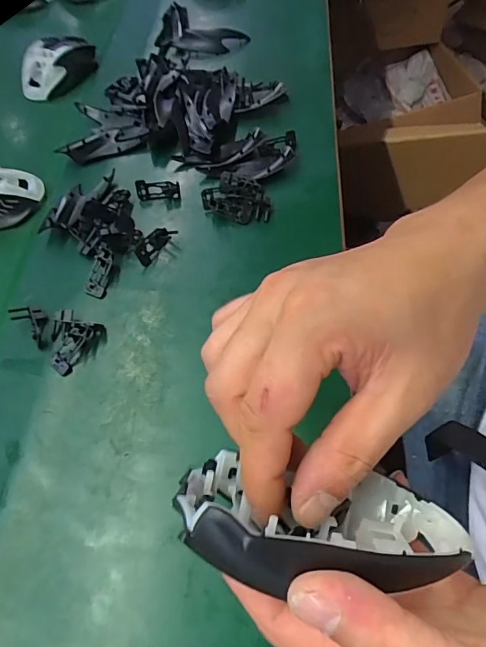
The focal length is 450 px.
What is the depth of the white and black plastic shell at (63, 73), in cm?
57.2
